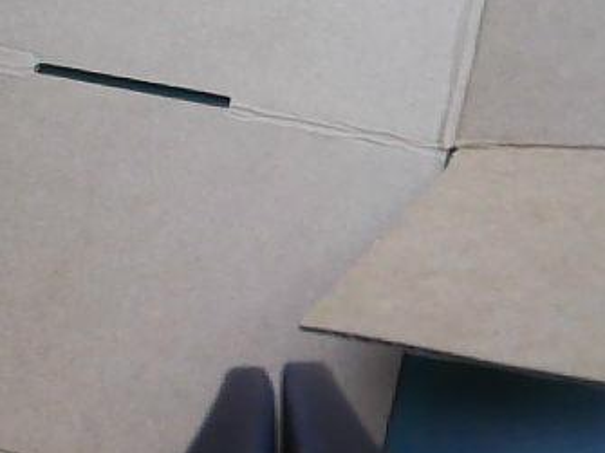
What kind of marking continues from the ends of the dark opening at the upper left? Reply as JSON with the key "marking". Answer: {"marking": "crease line"}
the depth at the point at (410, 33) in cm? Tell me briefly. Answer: 22.8 centimetres from the camera.
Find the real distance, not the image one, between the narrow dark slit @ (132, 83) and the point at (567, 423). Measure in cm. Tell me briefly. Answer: 13.6 centimetres or so.
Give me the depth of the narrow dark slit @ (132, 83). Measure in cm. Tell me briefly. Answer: 23.7 centimetres from the camera.
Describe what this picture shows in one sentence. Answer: A close view of creased cardboard panels, one of them with an angled edge, with two dark gripper fingers at the bottom and a dark teal area at the lower right.
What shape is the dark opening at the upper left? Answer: A long, thin rectangle
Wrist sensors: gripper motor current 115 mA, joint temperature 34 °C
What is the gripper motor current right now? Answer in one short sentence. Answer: The gripper motor current is 115 mA.
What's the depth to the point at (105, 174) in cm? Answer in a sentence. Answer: Its depth is about 22.9 centimetres.
